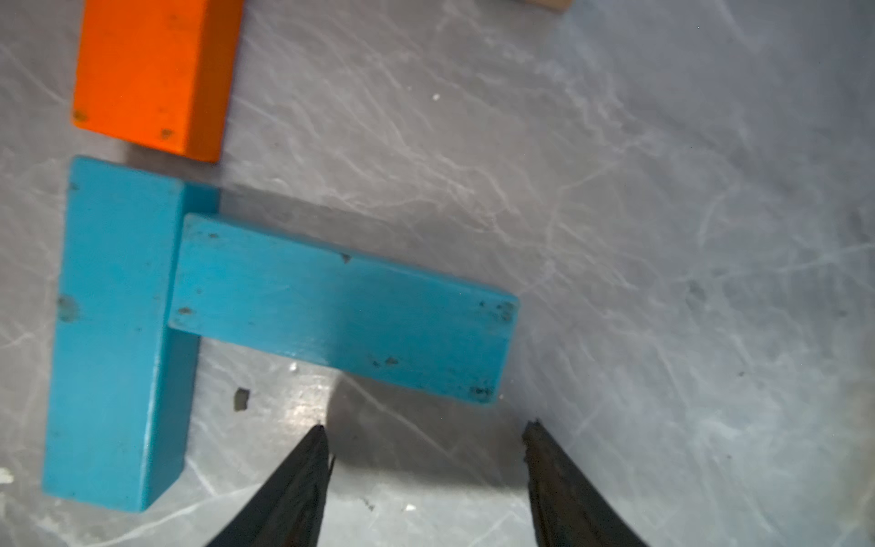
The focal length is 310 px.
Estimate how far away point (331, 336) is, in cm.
8.2
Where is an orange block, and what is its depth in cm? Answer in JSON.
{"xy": [156, 48], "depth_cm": 7.5}
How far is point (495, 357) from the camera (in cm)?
8.2
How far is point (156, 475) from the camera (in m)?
0.089
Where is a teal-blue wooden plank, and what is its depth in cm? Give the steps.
Position in the image: (317, 302)
Edges: (177, 268), (507, 350)
Size in the image = √((507 − 177)² + (350 − 268)²) = 340 px
Physical size ≈ 8.9 cm
Distance = focal length × physical size ÷ size in the image = 310 × 8.9 ÷ 340 = 8.1 cm
